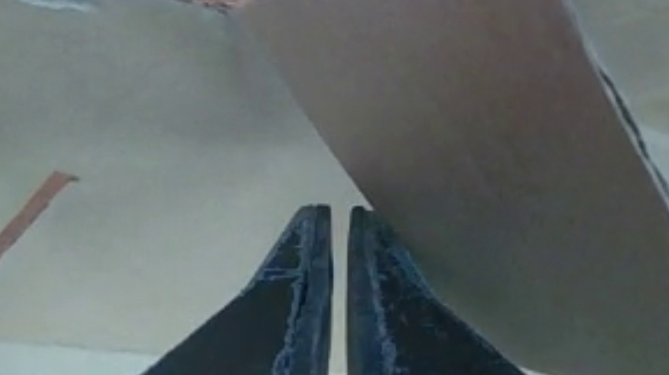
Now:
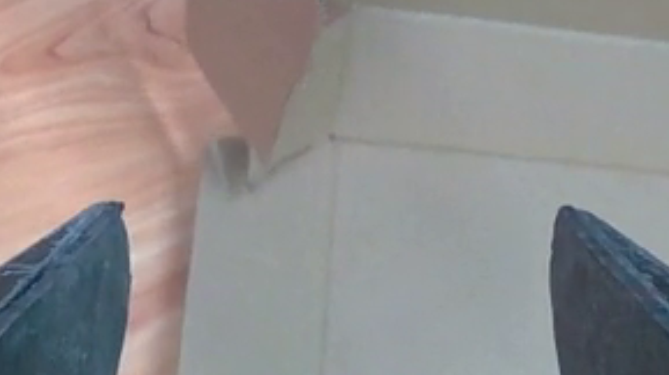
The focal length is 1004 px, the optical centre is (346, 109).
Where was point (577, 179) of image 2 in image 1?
hidden
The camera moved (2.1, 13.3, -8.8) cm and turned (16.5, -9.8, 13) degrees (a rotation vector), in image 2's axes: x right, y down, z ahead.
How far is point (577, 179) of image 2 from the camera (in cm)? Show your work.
Same point in image 1: hidden, so can't triangulate
Depth ≈ 42.0 cm
